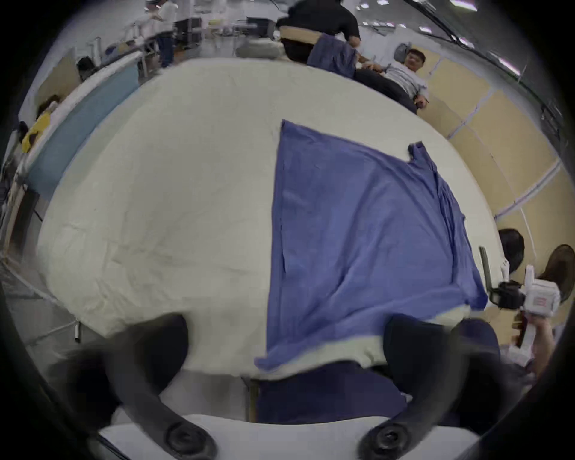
the depth at the point at column 269, row 149?
0.270 m.
Verify: the point at column 229, row 259 has smaller depth from the camera than the point at column 296, row 142.
Yep.
the point at column 343, row 195 further than 0.4 m from cam
Nope.
